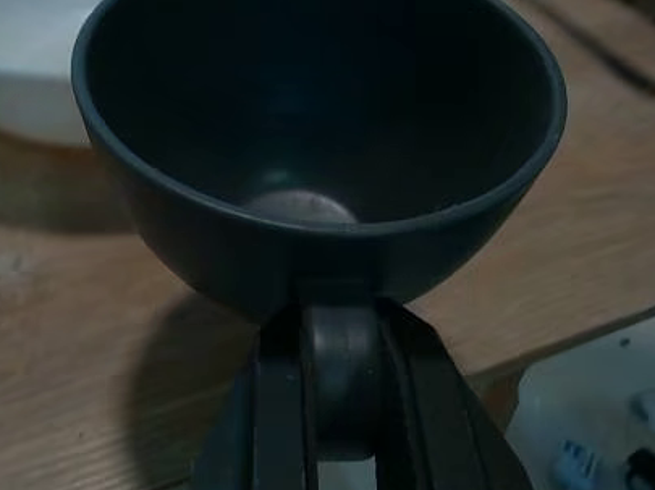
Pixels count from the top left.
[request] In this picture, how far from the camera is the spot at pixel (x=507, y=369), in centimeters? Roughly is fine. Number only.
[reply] 21
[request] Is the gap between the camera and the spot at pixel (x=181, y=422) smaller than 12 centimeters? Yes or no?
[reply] no
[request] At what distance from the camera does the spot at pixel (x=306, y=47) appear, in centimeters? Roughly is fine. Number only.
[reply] 17
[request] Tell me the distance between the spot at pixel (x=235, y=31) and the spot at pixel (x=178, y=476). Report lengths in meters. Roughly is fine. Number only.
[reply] 0.11
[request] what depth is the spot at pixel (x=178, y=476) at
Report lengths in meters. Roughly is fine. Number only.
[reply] 0.16
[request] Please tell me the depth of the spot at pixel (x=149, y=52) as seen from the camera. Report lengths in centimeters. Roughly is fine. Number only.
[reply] 14
